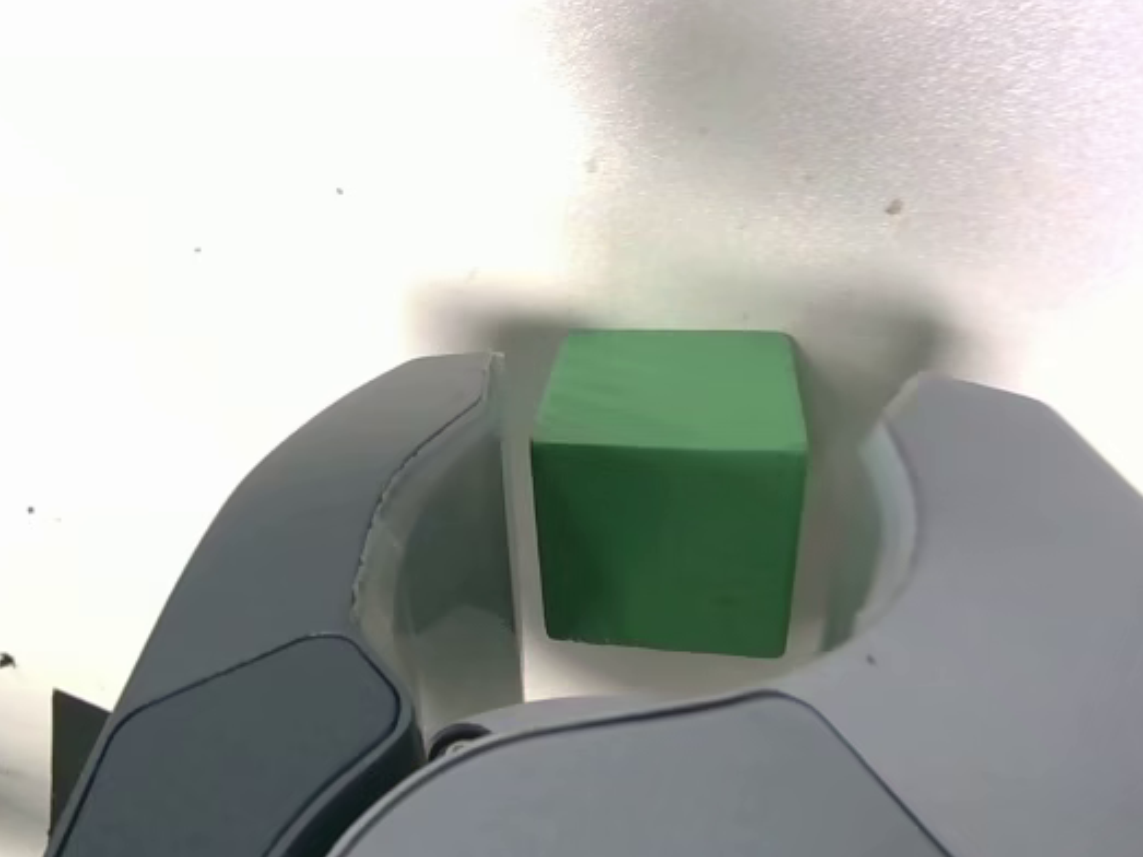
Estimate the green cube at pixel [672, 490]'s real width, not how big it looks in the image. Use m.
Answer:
About 0.040 metres
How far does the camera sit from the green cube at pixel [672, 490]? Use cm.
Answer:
About 12.7 centimetres
